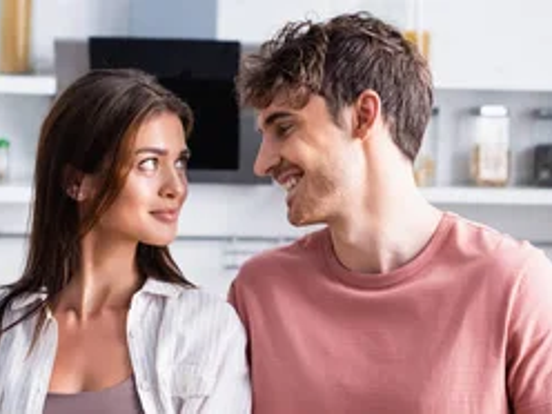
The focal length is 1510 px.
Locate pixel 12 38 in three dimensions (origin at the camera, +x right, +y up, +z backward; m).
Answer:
(-0.65, 0.42, -3.77)

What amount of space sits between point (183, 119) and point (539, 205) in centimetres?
235

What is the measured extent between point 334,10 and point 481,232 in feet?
7.18

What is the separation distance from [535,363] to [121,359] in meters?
0.47

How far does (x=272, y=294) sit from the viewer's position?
1797 millimetres

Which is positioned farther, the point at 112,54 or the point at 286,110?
the point at 112,54

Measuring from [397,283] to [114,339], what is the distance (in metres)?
0.33

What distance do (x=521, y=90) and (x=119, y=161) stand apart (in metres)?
2.17

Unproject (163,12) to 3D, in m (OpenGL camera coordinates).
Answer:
(-0.27, 0.47, -3.67)

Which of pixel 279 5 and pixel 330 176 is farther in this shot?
pixel 279 5

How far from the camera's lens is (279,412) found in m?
1.73

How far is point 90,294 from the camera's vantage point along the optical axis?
5.96 ft

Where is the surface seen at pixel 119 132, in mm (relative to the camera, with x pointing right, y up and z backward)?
(-177, 84, -1712)

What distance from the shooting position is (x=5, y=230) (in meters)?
3.96

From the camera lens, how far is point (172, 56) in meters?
3.58

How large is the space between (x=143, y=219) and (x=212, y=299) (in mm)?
132

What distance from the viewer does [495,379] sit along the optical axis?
1.68m

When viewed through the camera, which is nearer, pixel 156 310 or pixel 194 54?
pixel 156 310

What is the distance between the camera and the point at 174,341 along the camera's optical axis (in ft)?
5.65

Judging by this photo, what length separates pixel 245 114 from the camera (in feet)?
12.4

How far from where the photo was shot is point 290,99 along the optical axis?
169 cm
